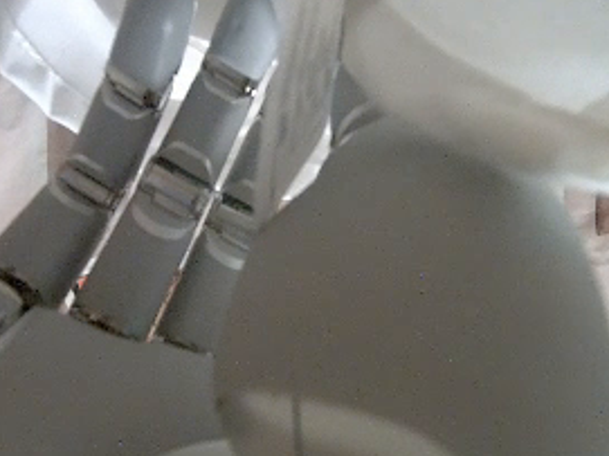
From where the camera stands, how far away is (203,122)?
0.104m

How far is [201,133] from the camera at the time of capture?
0.104 metres

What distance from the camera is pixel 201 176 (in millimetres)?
102

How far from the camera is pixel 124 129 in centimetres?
10.0

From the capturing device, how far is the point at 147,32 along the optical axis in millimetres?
103
